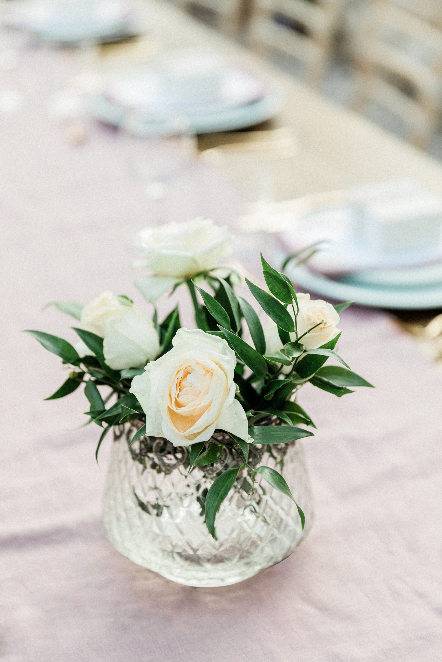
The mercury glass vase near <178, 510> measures 0.5 ft across.
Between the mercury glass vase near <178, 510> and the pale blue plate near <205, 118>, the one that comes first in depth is the mercury glass vase.
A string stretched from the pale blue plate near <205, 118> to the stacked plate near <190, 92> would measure 0.2 ft.
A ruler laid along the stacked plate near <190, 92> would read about 0.9 ft.
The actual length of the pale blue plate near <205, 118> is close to 0.8 ft.
